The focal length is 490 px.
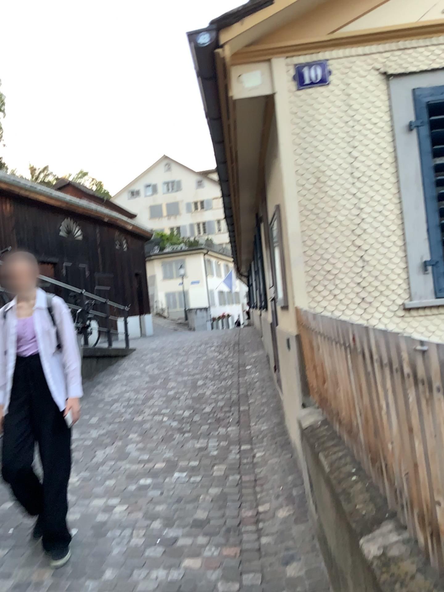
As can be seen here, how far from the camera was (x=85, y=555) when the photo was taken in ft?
9.14

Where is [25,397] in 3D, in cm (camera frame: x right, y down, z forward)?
(-108, 60, 272)

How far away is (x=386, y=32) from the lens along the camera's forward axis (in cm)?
302

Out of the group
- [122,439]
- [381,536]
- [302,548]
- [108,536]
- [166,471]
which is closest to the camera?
[381,536]

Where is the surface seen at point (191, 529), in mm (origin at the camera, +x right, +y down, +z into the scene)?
(-175, 1447, 2965)

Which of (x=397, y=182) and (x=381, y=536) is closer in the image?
(x=381, y=536)

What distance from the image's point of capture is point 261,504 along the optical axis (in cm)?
318

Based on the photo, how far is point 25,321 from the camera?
284 centimetres

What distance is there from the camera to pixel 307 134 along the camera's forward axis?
121 inches

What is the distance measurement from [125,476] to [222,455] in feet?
2.66

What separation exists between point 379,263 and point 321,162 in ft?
2.37

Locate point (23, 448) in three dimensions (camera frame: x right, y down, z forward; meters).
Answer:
(-1.10, 0.89, 2.74)

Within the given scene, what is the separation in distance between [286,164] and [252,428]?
275 cm

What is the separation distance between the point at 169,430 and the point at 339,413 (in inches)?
129

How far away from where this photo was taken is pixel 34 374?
2.73 metres

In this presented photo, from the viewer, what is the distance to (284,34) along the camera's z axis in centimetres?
308

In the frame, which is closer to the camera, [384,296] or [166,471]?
[384,296]

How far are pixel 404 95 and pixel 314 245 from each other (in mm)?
1054

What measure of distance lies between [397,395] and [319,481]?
0.96m

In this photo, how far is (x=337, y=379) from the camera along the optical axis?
196 centimetres

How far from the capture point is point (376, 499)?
159 centimetres

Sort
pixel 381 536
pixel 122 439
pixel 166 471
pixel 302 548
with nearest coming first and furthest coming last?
pixel 381 536 < pixel 302 548 < pixel 166 471 < pixel 122 439

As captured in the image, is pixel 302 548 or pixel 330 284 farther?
pixel 330 284
